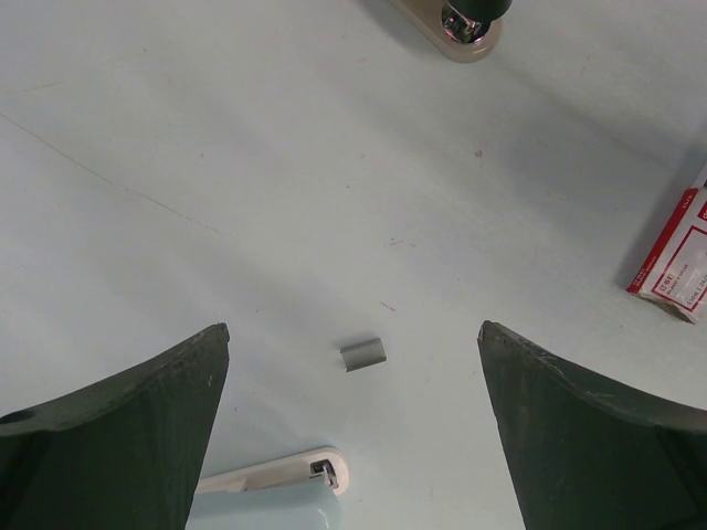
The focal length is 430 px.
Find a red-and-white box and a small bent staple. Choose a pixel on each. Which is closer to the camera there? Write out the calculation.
Red-and-white box: pixel (671, 281), depth ≈ 24.1 cm
Small bent staple: pixel (367, 353), depth ≈ 26.5 cm
Compare the depths: 24.1 < 26.5
Closer: red-and-white box
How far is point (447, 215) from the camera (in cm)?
25.4
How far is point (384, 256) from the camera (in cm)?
25.9
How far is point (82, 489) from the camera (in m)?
0.071
